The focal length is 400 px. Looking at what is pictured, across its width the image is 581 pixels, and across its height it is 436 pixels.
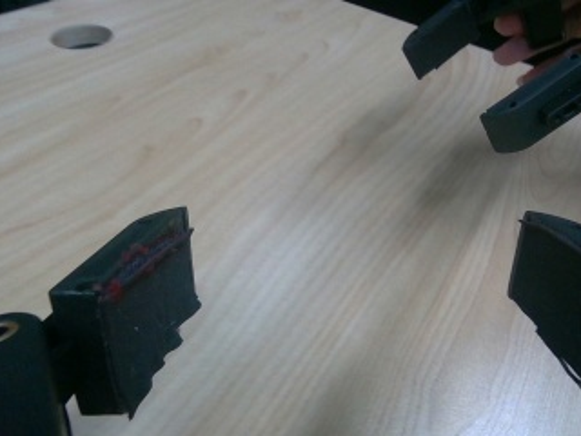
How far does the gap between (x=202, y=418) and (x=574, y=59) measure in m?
0.198

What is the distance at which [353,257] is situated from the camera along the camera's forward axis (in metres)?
0.209

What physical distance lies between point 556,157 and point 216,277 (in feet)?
0.835

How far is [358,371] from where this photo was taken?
0.551ft

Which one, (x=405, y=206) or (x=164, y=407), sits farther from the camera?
(x=405, y=206)

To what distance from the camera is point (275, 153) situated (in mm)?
263

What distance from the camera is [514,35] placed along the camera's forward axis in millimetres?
203

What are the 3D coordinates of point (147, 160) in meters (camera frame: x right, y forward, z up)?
(-0.089, 0.253, 0.036)

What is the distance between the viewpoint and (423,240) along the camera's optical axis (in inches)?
8.57

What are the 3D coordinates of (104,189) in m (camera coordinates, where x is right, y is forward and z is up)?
(-0.107, 0.234, 0.016)

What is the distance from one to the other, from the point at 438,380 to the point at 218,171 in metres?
0.168

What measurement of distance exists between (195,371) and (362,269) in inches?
3.66

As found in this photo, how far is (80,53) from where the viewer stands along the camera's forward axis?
1.116ft

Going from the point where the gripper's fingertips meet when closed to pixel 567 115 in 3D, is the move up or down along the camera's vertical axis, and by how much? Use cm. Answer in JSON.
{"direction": "up", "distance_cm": 4.7}

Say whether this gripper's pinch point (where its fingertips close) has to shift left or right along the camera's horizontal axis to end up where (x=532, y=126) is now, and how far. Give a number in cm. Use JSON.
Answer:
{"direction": "right", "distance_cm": 7.6}

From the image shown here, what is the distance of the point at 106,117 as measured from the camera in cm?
28.2

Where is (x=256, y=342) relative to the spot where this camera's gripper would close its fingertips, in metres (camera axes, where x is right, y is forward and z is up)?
(-0.032, 0.063, -0.047)

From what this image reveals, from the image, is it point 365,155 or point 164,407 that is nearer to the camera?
point 164,407

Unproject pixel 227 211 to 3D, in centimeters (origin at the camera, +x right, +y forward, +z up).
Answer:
(-3.5, 22.7, 0.4)

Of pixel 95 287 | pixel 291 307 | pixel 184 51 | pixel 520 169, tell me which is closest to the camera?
pixel 95 287

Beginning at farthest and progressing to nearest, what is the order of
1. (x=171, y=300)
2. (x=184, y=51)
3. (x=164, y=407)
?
(x=184, y=51) → (x=164, y=407) → (x=171, y=300)

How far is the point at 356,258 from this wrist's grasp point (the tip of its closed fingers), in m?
0.098

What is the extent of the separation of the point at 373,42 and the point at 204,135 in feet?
0.701

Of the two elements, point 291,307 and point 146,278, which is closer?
point 146,278

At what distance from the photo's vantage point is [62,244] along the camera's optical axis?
20.8 cm

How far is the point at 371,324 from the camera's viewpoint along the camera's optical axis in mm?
183

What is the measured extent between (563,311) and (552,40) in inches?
7.02
